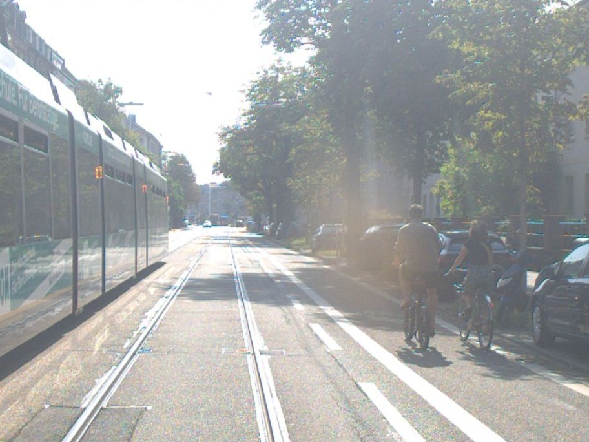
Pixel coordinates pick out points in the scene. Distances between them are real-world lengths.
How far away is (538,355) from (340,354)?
2.93 meters

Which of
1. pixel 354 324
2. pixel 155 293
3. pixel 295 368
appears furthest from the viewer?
pixel 155 293

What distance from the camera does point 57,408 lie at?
869 centimetres

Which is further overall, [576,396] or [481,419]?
[576,396]

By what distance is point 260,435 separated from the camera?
7.68 m

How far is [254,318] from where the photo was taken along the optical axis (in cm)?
1723

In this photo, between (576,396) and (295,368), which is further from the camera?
(295,368)

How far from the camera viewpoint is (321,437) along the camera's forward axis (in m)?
7.51

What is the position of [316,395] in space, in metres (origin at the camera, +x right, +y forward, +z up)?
(0.19, 9.48, -1.51)

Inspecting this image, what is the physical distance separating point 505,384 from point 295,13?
93.5 feet

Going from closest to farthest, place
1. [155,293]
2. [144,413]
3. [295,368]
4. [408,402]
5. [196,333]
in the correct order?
[144,413], [408,402], [295,368], [196,333], [155,293]

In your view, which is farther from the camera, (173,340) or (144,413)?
(173,340)

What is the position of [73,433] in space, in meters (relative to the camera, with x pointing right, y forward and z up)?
(-1.65, 7.72, -1.51)

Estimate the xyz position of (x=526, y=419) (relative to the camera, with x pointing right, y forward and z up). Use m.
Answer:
(1.93, 8.83, -1.58)

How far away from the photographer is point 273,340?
1389 centimetres

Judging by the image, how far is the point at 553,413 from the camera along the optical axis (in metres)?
9.21

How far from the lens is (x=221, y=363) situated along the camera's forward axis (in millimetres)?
11602

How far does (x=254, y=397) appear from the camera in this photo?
9.33 m

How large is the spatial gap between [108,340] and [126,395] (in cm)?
444

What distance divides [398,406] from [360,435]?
1296 mm

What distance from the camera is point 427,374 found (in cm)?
1124

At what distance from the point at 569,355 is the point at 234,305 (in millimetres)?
7536

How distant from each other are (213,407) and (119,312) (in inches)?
375
